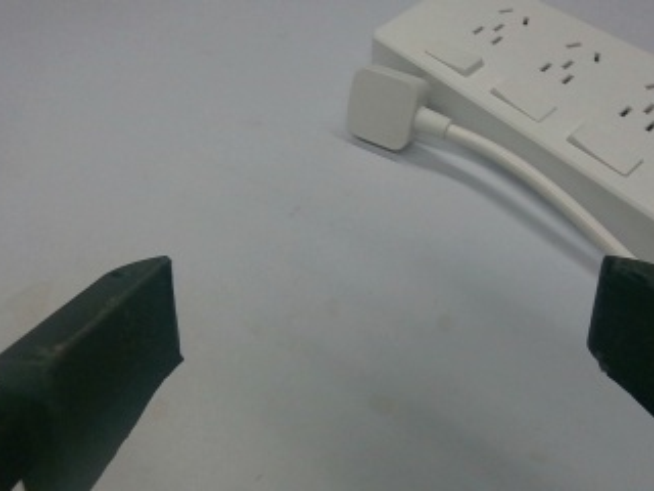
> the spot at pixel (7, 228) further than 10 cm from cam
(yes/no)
Yes
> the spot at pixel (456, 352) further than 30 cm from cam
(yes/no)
No
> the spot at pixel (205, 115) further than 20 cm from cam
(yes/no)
Yes
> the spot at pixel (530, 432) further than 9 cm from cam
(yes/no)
Yes
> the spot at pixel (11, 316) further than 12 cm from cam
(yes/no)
Yes
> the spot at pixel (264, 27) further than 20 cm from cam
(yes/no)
Yes
